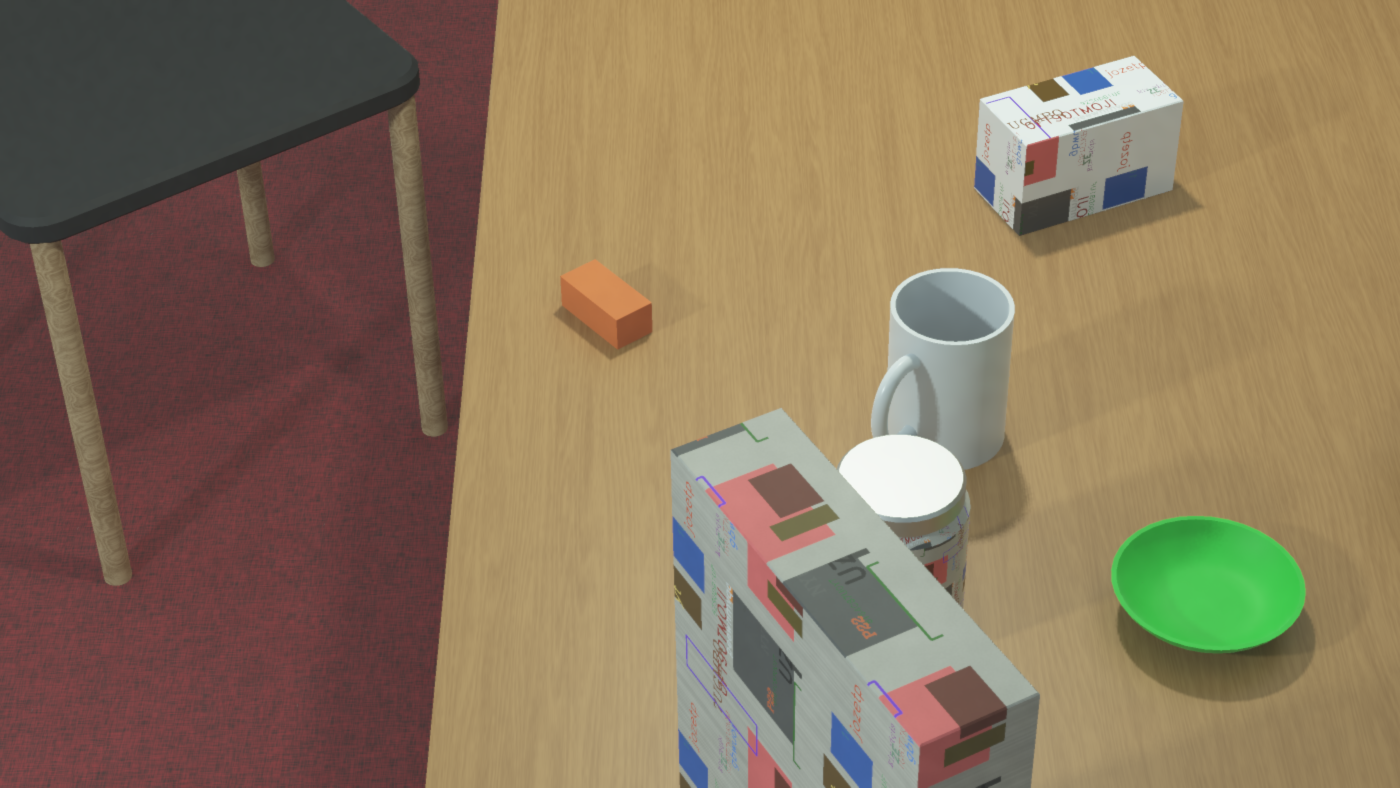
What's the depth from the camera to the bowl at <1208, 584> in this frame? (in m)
1.52 m.

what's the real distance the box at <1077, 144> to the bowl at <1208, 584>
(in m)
roughly 0.37 m

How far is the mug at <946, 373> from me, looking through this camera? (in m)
That's 1.56 m.

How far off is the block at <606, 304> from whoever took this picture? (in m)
I'd say 1.70 m.

